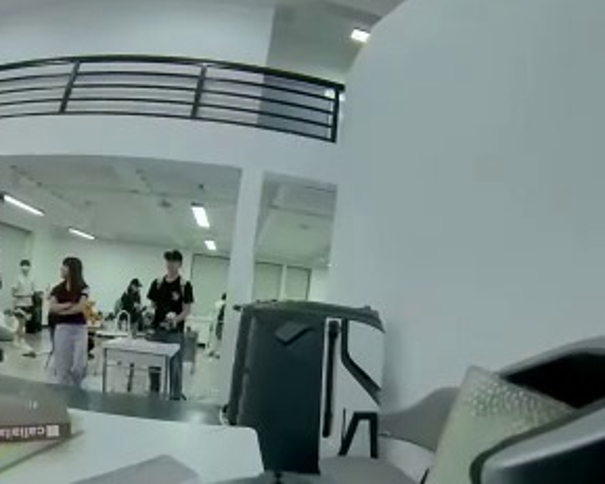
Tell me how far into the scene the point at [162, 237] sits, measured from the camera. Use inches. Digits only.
209.3

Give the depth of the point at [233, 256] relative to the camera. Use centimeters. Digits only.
293.4

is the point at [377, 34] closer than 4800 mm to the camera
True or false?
True.

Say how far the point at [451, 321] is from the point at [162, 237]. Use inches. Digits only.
201.4

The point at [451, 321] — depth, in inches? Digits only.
49.6

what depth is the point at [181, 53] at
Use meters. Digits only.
3.535

